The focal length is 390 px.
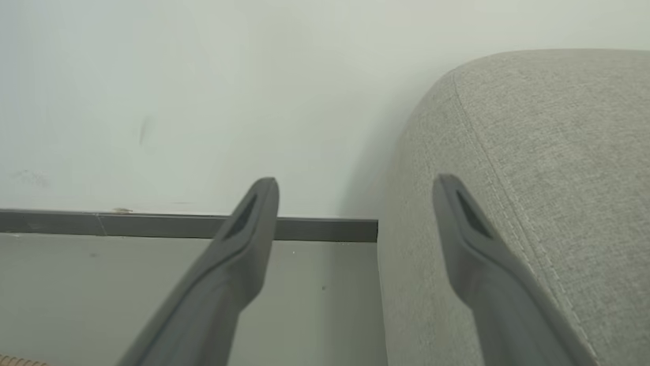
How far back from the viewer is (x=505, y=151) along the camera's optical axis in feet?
0.720

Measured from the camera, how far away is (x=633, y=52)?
29.9 centimetres

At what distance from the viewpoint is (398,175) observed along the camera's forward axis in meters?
0.339

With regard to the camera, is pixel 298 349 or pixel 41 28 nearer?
pixel 41 28

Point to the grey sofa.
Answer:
(579,152)

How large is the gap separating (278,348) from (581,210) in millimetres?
384

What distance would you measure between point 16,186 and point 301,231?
1.276 feet

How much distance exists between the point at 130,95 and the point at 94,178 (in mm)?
155

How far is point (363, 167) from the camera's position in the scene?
0.487m

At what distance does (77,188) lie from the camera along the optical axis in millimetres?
524

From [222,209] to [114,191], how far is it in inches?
5.68

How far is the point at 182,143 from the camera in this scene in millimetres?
466

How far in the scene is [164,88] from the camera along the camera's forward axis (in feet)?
1.359

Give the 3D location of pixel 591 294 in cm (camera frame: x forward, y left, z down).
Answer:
(14.5, -10.3, 4.3)

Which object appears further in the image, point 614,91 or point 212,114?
point 212,114

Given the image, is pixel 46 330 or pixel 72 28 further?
pixel 46 330

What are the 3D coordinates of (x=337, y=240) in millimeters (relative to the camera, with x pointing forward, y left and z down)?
(586, -23, 87)

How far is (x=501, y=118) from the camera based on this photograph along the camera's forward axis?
240 mm
